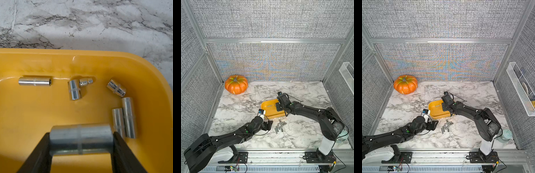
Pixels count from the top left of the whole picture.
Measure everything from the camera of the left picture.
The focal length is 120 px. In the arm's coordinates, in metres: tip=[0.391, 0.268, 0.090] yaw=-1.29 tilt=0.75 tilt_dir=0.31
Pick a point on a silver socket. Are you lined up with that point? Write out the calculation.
Silver socket: at (90, 140)
Where the gripper would land if lowered vertically: (82, 141)
Offset right in the picture ≈ 0.005 m
Offset up in the picture ≈ 0.004 m
Picture right, in the arm's axes = (cos(yaw), sin(yaw)) = (cos(-1.29), sin(-1.29)) = (0.277, -0.961)
Picture up, in the arm's axes = (-sin(yaw), cos(yaw)) = (0.961, 0.277)
Move = offset right × picture right + offset up × picture up = 0.005 × (0.277, -0.961) + 0.004 × (0.961, 0.277) = (0.005, -0.004) m
Goal = tip + move = (0.391, 0.268) + (0.005, -0.004) = (0.396, 0.264) m
Length of the move = √(0.005² + (-0.004)²) = 0.006 m
Lined up (within 0.02 m)? 0.006 < 0.02, so yes
